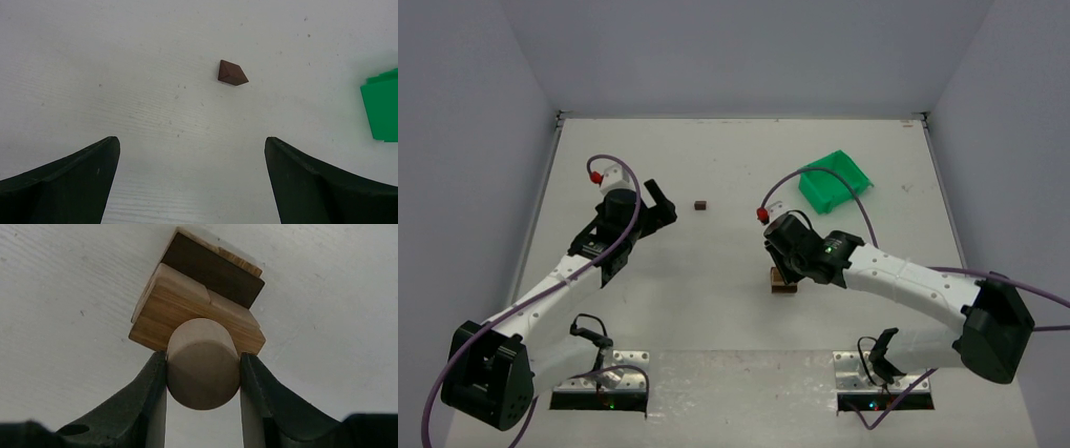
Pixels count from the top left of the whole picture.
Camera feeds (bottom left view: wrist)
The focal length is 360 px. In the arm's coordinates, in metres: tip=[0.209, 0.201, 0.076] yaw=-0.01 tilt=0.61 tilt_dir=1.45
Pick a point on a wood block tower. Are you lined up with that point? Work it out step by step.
Wood block tower: at (185, 308)
Where the gripper would land if it went straight down: (207, 352)
Error right in the image: about -0.008 m
Error up in the image: about 0.013 m
Image right, in the arm's axes = (cos(yaw), sin(yaw)) = (cos(-0.01), sin(-0.01)) = (1.000, -0.010)
Image up, in the arm's axes = (-sin(yaw), cos(yaw)) = (0.010, 1.000)
Move = error right * image right + error up * image up = -0.008 * (1.000, -0.010) + 0.013 * (0.010, 1.000) = (-0.008, 0.013) m
New position = tip + move = (0.209, 0.201) + (-0.008, 0.013) = (0.201, 0.214) m
Length of the move = sqrt((-0.008)^2 + 0.013^2) = 0.015 m
Lined up (within 0.02 m)? 0.015 < 0.02, so yes
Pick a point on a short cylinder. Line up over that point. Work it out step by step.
Short cylinder: at (202, 370)
Where the gripper would land if it went straight down: (207, 352)
Error right in the image: about -0.002 m
Error up in the image: about -0.002 m
Image right, in the arm's axes = (cos(yaw), sin(yaw)) = (cos(-0.01), sin(-0.01)) = (1.000, -0.010)
Image up, in the arm's axes = (-sin(yaw), cos(yaw)) = (0.010, 1.000)
Move = error right * image right + error up * image up = -0.002 * (1.000, -0.010) + (-0.002) * (0.010, 1.000) = (-0.002, -0.002) m
New position = tip + move = (0.209, 0.201) + (-0.002, -0.002) = (0.207, 0.199) m
Length of the move = sqrt((-0.002)^2 + (-0.002)^2) = 0.003 m
Lined up already (within 0.02 m)? 0.003 < 0.02, so yes
